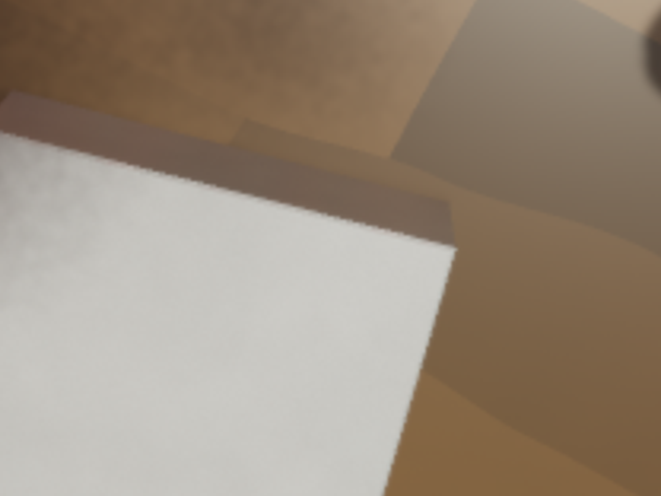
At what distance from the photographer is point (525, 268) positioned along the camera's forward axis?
39.4cm

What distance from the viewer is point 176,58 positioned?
38.0 cm

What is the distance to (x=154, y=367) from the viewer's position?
0.37 m

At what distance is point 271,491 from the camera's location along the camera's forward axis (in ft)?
1.23

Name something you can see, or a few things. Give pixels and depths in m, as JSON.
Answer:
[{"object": "box", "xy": [179, 348], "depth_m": 0.365}]

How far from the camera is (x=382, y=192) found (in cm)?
38.2

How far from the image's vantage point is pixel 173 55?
380 millimetres

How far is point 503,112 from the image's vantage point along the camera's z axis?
1.254ft
